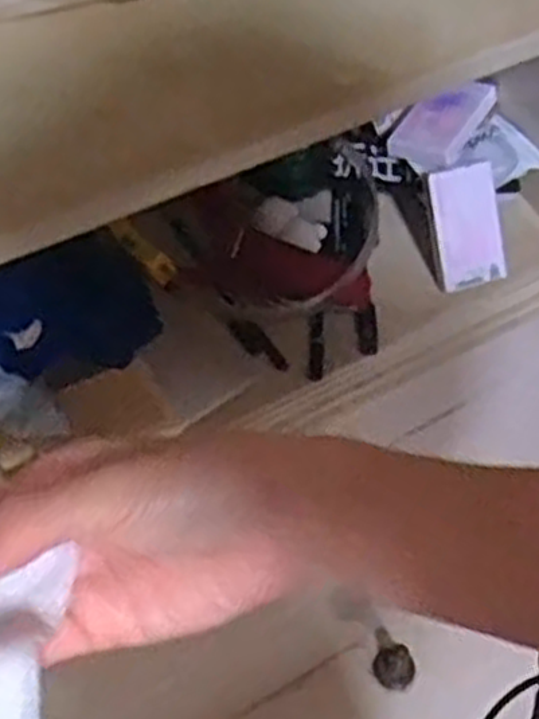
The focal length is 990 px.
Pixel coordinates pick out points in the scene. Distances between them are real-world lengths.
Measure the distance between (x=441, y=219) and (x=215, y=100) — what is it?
273 millimetres

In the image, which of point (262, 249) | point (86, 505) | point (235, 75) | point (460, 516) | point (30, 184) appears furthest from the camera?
point (262, 249)

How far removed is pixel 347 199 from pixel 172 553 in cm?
50.6

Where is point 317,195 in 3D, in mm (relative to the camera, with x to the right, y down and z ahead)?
(39, -131, 777)

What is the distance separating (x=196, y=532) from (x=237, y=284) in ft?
1.364

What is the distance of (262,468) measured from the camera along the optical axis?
1.053 feet

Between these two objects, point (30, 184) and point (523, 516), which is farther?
point (30, 184)

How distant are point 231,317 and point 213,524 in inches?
15.79

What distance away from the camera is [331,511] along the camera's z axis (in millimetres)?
326

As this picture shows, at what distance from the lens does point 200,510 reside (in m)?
0.318

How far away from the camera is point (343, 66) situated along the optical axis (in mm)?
511

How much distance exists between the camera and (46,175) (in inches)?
18.36

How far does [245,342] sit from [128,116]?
245 millimetres

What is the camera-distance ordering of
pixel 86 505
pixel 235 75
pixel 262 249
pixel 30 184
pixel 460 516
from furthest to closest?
pixel 262 249, pixel 235 75, pixel 30 184, pixel 460 516, pixel 86 505

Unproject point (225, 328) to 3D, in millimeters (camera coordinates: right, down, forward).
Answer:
(-31, -23, 707)

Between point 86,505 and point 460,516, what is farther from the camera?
point 460,516

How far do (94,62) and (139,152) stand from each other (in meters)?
0.061

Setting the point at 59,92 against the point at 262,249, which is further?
the point at 262,249

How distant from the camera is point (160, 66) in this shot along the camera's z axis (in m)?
0.511

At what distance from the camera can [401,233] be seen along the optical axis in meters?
0.761

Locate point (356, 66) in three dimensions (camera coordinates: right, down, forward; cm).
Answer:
(4.6, -15.5, 51.0)

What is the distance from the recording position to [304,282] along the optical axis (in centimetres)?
71.5

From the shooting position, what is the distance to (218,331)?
702mm
